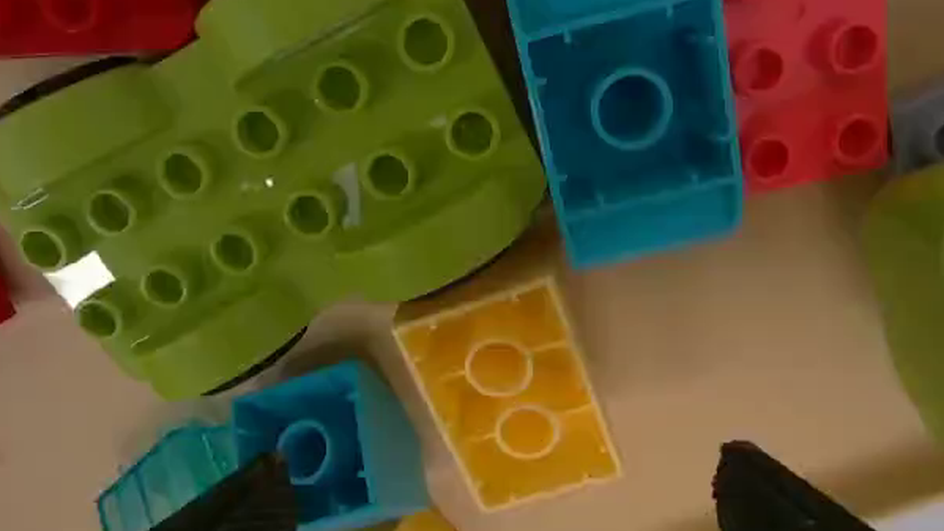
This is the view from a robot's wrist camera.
(1) To get to the large blue brick seen at <624, 79>, does the small blue brick seen at <341, 448> need to travel up or down in the frame?
Solution: Up
(2) Which direction, right or left, would a robot push the small blue brick seen at <341, 448> to get it to the large blue brick seen at <624, 79>?
Solution: Right
(3) For the gripper to move toward the red brick seen at <798, 22>, is the correct image-space direction up or down?
Solution: Up
(4) If we want the gripper closer to the red brick seen at <798, 22>, do we nudge it right or left?
Solution: Right
(5) After a forward step of 8 centimeters, would the gripper's fingertips sit beyond the large blue brick seen at <624, 79>?
Solution: Yes
(6) Is the small blue brick seen at <341, 448> on the right-hand or left-hand side of the yellow brick seen at <506, 389> in this picture?
Solution: Left
